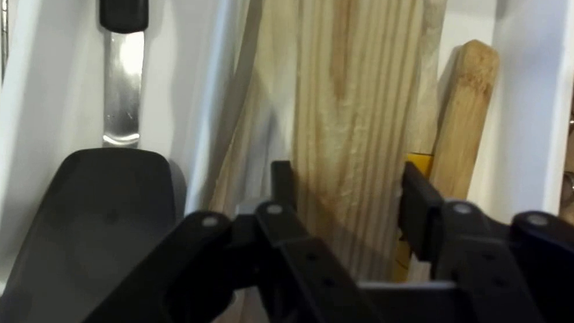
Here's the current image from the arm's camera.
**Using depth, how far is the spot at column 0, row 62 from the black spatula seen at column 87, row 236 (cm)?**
about 11.7 cm

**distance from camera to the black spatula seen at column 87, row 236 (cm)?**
about 21.4 cm

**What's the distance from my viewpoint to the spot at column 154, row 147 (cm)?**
about 25.1 cm

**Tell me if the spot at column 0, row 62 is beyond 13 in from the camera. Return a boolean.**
false

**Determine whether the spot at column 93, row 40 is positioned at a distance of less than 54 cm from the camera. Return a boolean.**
true

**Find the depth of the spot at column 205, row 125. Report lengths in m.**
about 0.220 m

